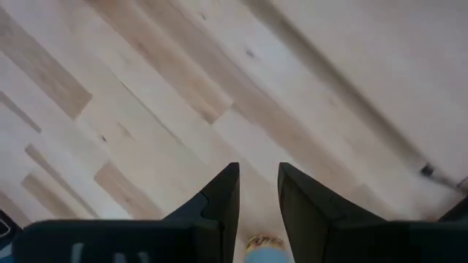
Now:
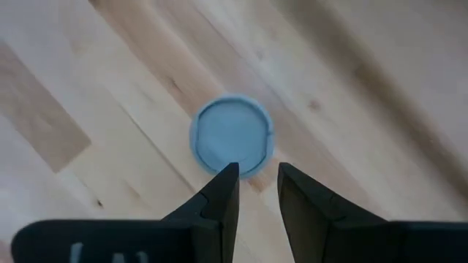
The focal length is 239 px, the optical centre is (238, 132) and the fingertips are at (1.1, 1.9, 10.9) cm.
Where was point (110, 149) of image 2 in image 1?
[105, 100]
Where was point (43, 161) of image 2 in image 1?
[63, 111]
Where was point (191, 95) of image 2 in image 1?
[155, 54]
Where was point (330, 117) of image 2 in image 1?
[264, 63]
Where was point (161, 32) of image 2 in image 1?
[129, 7]
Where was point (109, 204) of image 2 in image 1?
[110, 140]
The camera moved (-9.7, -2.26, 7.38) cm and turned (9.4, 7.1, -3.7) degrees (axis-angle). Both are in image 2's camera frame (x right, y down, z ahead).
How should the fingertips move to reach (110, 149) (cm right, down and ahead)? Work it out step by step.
In image 1: (105, 100)
Lens distortion: small
Without the rotation = (105, 100) rotated by (-9.4, -7.1, 3.7) degrees = (66, 128)
Disparity in x = 66 - 110 = -44 px
Pixels from centre = 66 - 238 = -172 px
Depth = (focal length × move right - pixels from centre × move ahead) / disparity = (239 × (-9.7) - (-172) × 7.38) / (-44) = (-2318.3 - (-1269.36)) / (-44) = -1048.94 / (-44) = 23.8 cm
Right of the camera = (x - centre x) × depth / focal length = (110 - 238) × 23.8 / 239 = -12.7 cm
Down from the camera = (y - centre y) × depth / focal length = (149 - 132) × 23.8 / 239 = 1.7 cm
Offset = (right, down, depth) - fingertips = (-12.7, 1.7, 23.8) - (1.1, 1.9, 10.9) = (-13.8, -0.2, 12.9) cm
Between the fingers? no
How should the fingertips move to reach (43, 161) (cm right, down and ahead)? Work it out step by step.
In image 1: (63, 111)
Lens distortion: small
Without the rotation = (63, 111) rotated by (-9.4, -7.1, 3.7) degrees = (14, 137)
Disparity in x = 14 - 43 = -29 px
Pixels from centre = 14 - 238 = -224 px
Depth = (focal length × move right - pixels from centre × move ahead) / disparity = (239 × (-9.7) - (-224) × 7.38) / (-29) = (-2318.3 - (-1653.12)) / (-29) = -665.18 / (-29) = 22.9 cm
Right of the camera ≈ -18.9 cm
Down from the camera ≈ 2.8 cm
Offset = (right, down, depth) - fingertips = (-18.9, 2.8, 22.9) - (1.1, 1.9, 10.9) = (-20.0, 0.9, 12.0) cm
Between the fingers? no
